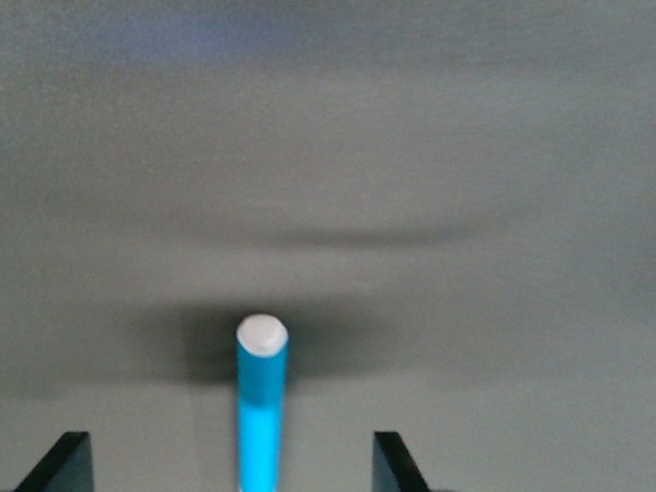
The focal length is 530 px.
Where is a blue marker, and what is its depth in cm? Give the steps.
Pixel: (262, 428)
Edge pixels: (237, 428), (282, 428)
Size in pixels = 282 - 237 = 45 px
True size ≈ 1.5 cm
Distance from the camera = focal length × true size / size in pixels = 530 × 1.5 / 45 = 17.7 cm
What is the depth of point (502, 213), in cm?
14.4
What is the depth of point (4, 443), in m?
0.204
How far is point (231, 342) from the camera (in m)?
0.172
